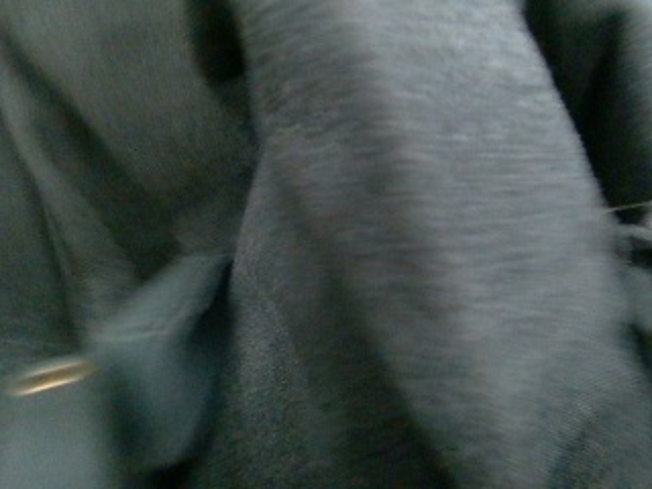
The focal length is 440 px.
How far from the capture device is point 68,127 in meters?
0.124

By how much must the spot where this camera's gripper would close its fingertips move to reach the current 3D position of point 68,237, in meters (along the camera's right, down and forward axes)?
(-0.084, -0.009, 0.009)

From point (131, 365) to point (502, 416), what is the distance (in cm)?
5.6

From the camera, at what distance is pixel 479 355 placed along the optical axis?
65 millimetres

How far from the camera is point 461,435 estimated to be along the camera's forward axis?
6.4 centimetres

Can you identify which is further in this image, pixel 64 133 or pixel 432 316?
pixel 64 133

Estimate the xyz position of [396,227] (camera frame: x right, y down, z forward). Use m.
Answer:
(0.011, -0.003, 0.067)

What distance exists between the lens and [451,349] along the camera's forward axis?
6.6cm

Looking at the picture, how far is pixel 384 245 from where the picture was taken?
0.223 feet

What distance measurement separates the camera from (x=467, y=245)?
0.068 m

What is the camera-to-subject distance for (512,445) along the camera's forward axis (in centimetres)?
6.3

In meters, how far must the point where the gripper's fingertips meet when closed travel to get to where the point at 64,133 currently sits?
0.095

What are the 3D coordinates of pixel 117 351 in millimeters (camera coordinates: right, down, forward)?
(-31, 16, 68)

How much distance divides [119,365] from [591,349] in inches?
2.88

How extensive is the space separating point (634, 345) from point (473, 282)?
2.9 cm

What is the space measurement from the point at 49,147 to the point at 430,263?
0.112 meters

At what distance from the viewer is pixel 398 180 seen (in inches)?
2.63

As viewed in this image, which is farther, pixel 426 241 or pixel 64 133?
pixel 64 133

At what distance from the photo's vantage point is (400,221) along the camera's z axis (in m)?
0.067

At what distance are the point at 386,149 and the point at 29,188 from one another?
109mm

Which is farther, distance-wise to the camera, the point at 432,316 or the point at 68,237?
the point at 68,237

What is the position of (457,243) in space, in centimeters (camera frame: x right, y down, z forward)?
(2.0, 0.0, 6.7)
